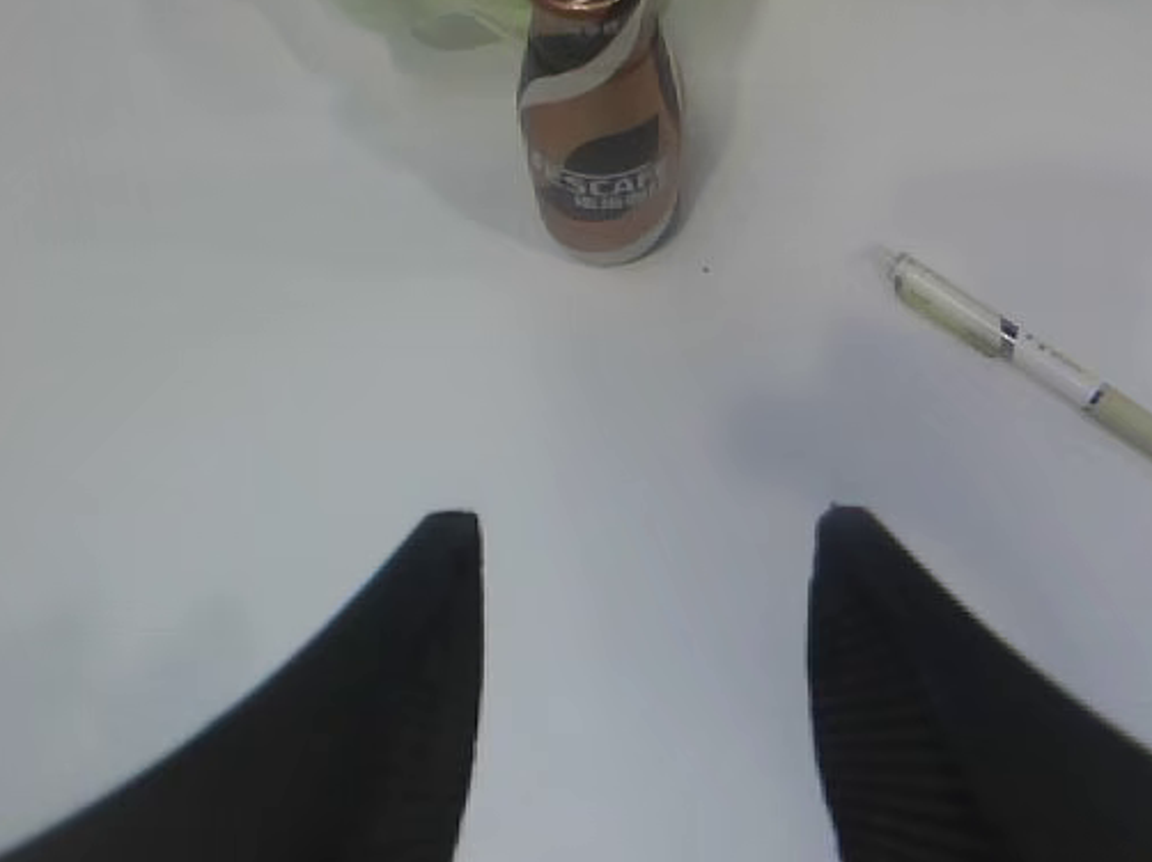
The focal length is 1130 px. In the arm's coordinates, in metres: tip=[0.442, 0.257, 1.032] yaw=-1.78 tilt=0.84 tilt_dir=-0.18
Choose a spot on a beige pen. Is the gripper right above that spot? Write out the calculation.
Beige pen: at (921, 285)
Going straight down, the gripper lands at: (658, 778)
Gap right in the image ≈ 0.096 m
Gap up in the image ≈ 0.164 m
Image right, in the arm's axes = (cos(yaw), sin(yaw)) = (cos(-1.78), sin(-1.78)) = (-0.208, -0.978)
Image up, in the arm's axes = (-sin(yaw), cos(yaw)) = (0.978, -0.208)
Move = gap right × image right + gap up × image up = 0.096 × (-0.208, -0.978) + 0.164 × (0.978, -0.208) = (0.140, -0.128) m
Goal = tip + move = (0.442, 0.257) + (0.140, -0.128) = (0.582, 0.129) m
Length of the move = √(0.140² + (-0.128)²) = 0.190 m
Lined up (within 0.02 m)? 0.190 ≥ 0.02, so no
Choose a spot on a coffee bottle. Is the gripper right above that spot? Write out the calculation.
Coffee bottle: at (600, 79)
Going straight down, the gripper lands at: (658, 778)
Gap right in the image ≈ -0.016 m
Gap up in the image ≈ 0.184 m
Image right, in the arm's axes = (cos(yaw), sin(yaw)) = (cos(-1.78), sin(-1.78)) = (-0.208, -0.978)
Image up, in the arm's axes = (-sin(yaw), cos(yaw)) = (0.978, -0.208)
Move = gap right × image right + gap up × image up = -0.016 × (-0.208, -0.978) + 0.184 × (0.978, -0.208) = (0.183, -0.023) m
Goal = tip + move = (0.442, 0.257) + (0.183, -0.023) = (0.625, 0.234) m
Length of the move = √(0.183² + (-0.023)²) = 0.184 m
Lined up (within 0.02 m)? 0.184 ≥ 0.02, so no
